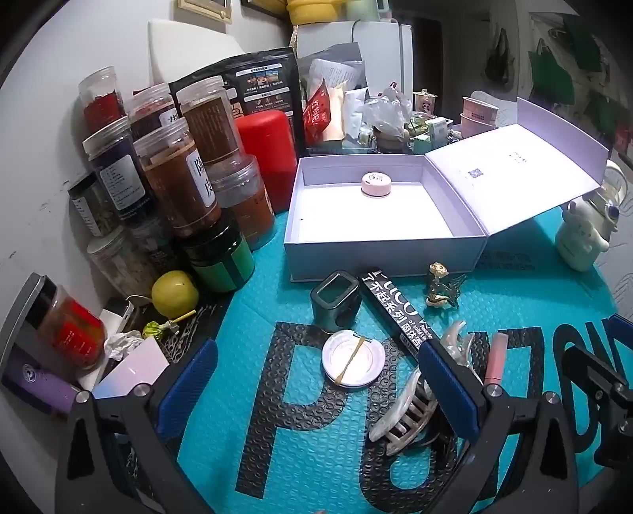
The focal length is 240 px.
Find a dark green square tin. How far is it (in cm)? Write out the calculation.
Location: (335, 301)
Endpoints: (332, 273), (340, 329)
Span in pixels = √((340 − 332)² + (329 − 273)²) = 57 px
Real span ≈ 5.3 cm
Distance = focal length × real span ÷ span in pixels = 240 × 5.3 ÷ 57 = 22.3 cm
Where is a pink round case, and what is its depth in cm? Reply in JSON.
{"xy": [376, 184], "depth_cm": 36.6}
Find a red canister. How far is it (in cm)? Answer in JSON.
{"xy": [269, 154], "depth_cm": 31.2}
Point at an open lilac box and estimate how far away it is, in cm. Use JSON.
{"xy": [316, 245], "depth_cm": 23.6}
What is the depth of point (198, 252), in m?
0.23
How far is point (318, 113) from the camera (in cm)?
42.3
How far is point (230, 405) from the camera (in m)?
0.18
